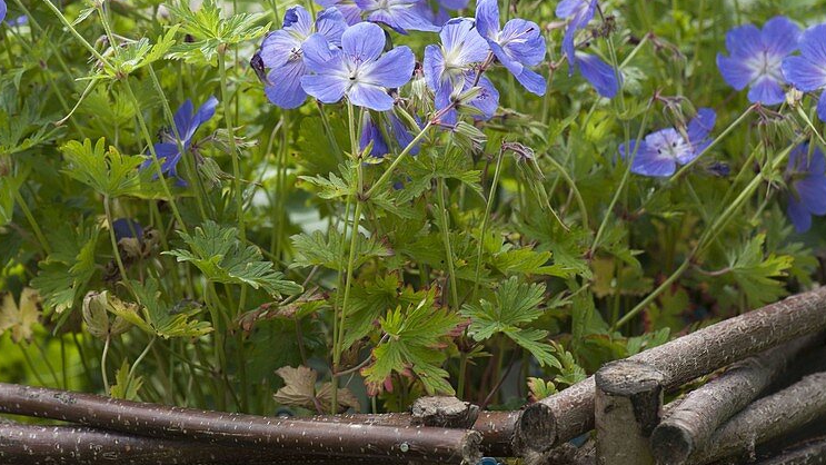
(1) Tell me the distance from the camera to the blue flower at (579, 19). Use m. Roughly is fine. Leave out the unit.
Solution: 0.64
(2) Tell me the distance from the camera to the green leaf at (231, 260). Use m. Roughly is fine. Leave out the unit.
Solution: 0.59
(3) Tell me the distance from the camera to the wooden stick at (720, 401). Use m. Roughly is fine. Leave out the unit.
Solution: 0.58
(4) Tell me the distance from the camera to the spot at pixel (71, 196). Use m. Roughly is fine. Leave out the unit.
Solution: 0.66
